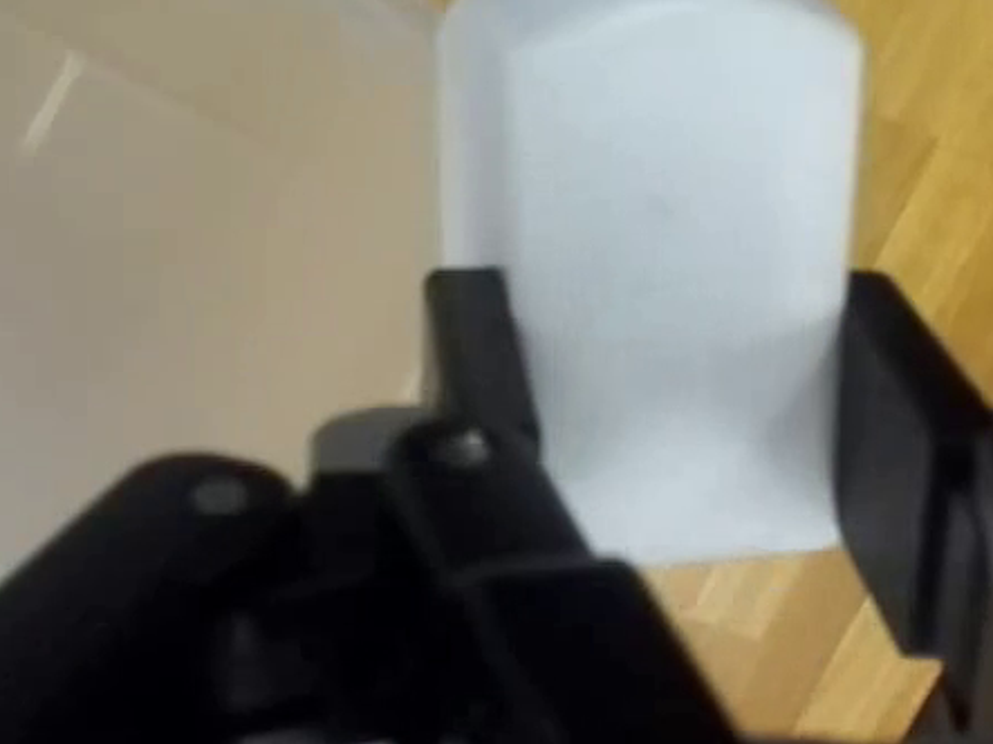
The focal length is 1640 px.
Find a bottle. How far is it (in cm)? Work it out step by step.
Location: (655, 155)
Edge pixels: (442, 210), (855, 210)
Size in pixels = 855 - 442 = 413 px
Actual size ~ 4.0 cm
Distance from the camera = focal length * actual size / size in pixels = 1640 * 4.0 / 413 = 15.9 cm
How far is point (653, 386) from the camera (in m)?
0.157
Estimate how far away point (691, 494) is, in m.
0.159
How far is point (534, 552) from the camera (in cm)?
10.8
